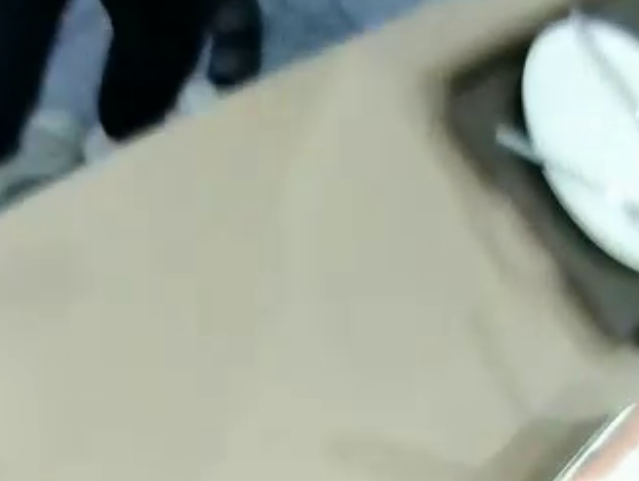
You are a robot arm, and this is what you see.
[request] What's the depth of pixel (491, 103) in this frame? Round it.
[reply] ~58 centimeters
[request] Okay, pixel (449, 16) versus pixel (318, 22): which one's closer to the camera?
[reply] pixel (449, 16)
[request] How far back from the lens is pixel (242, 458)? Round it.
[reply] ~42 centimeters
